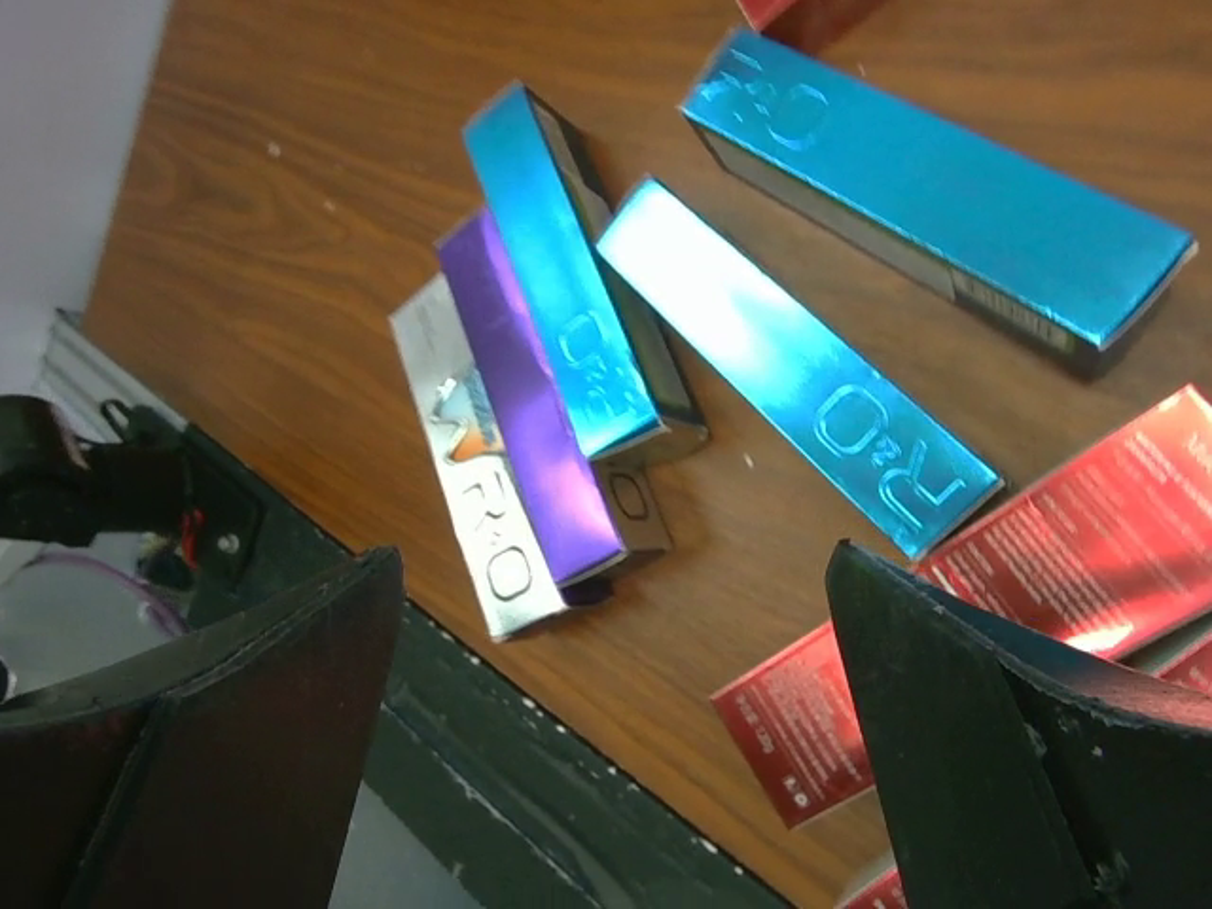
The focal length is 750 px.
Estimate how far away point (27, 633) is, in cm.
70.0
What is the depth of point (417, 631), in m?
0.434
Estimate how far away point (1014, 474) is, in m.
0.278
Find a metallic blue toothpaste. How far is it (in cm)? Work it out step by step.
Location: (877, 445)
Endpoints: (754, 405), (827, 328)
Apparent span = sqrt((827 - 754)**2 + (405 - 328)**2) = 106 px
Real span ~ 3.8 cm
Distance from the camera = focal length * real span / apparent span = 750 * 3.8 / 106 = 26.9 cm
